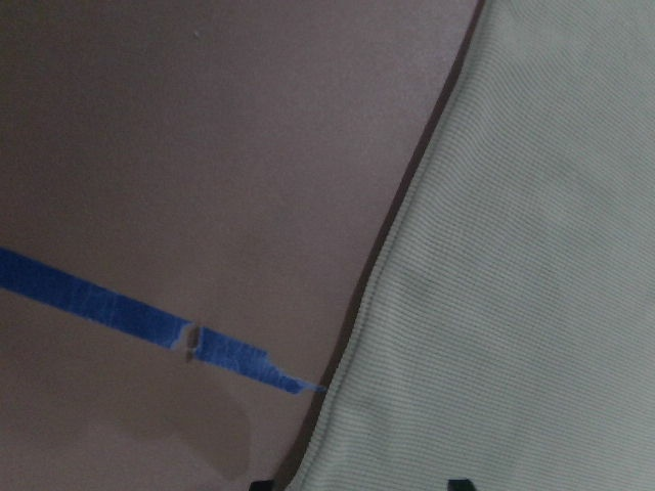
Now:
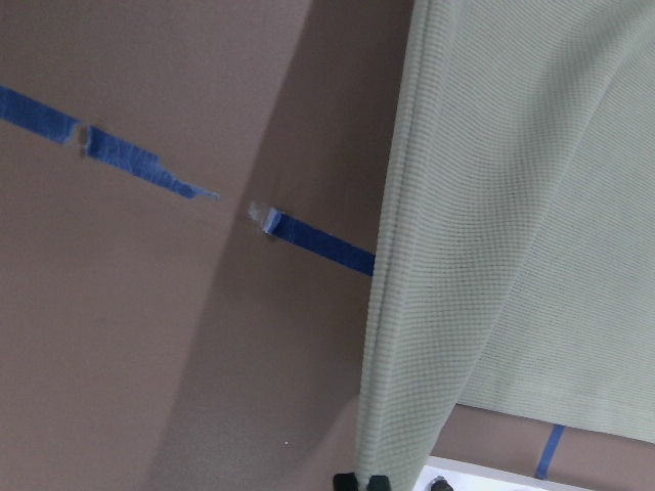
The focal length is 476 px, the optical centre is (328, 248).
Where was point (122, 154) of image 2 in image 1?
[230, 354]
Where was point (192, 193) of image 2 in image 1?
[298, 388]
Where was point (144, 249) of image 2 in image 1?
[245, 453]
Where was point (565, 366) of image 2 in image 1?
out of view
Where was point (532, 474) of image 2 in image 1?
out of view
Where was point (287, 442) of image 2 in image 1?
out of view
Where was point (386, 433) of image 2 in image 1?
out of view
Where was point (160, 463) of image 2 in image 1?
out of view
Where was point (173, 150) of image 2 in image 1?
[283, 344]
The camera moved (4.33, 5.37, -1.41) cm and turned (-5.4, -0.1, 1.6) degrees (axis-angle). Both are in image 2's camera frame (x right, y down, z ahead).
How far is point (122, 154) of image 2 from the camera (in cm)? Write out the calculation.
In image 1: (230, 354)
Lens distortion: small
Without the rotation = (230, 354) rotated by (5.4, 0.1, -1.6) degrees = (235, 310)
Parallax in y = 310 - 154 = 156 px
Pixels from centre = 310 - 248 = 62 px
Depth = (focal length × move down - pixels from centre × move ahead) / parallax = (476 × 5.37 - 62 × (-1.41)) / 156 = (2556.12 - (-87.42)) / 156 = 2643.54 / 156 = 16.9 cm
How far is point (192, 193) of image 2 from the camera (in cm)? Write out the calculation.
In image 1: (298, 388)
Lens distortion: small
Without the rotation = (298, 388) rotated by (5.4, 0.1, -1.6) degrees = (303, 341)
Parallax in y = 341 - 193 = 148 px
Pixels from centre = 341 - 248 = 93 px
Depth = (focal length × move down - pixels from centre × move ahead) / parallax = (476 × 5.37 - 93 × (-1.41)) / 148 = (2556.12 - (-131.13)) / 148 = 2687.25 / 148 = 18.2 cm
